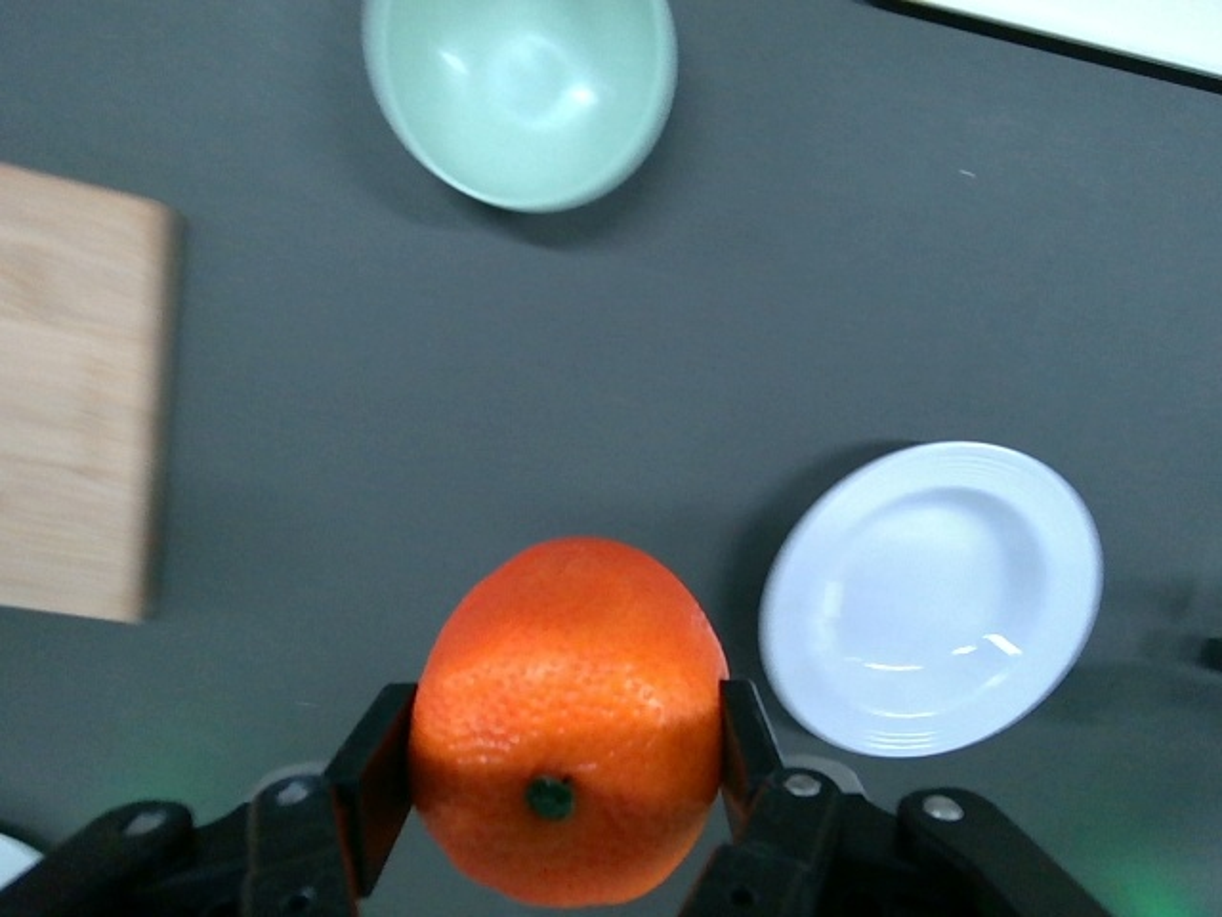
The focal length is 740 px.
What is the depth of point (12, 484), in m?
0.401
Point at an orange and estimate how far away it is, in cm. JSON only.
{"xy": [568, 717], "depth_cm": 12.6}
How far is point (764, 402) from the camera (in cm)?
44.7
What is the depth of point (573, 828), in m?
0.128
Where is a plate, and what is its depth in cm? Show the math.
Pixel: (934, 598)
Opposite edges: (770, 679), (1091, 518)
Apparent span = √((1091 - 770)² + (679 - 518)²) = 359 px
True span ≈ 22.6 cm
Distance from the camera = focal length · true span / apparent span = 740 · 22.6 / 359 = 46.6 cm
